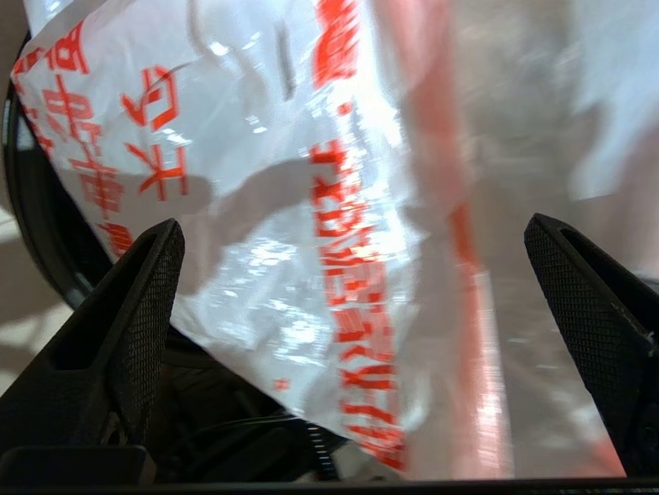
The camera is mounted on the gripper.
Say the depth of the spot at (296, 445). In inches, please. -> About 17.2 inches.
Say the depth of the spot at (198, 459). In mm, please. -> About 439 millimeters.
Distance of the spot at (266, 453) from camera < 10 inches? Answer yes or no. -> No.
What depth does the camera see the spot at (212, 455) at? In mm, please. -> About 440 millimeters.
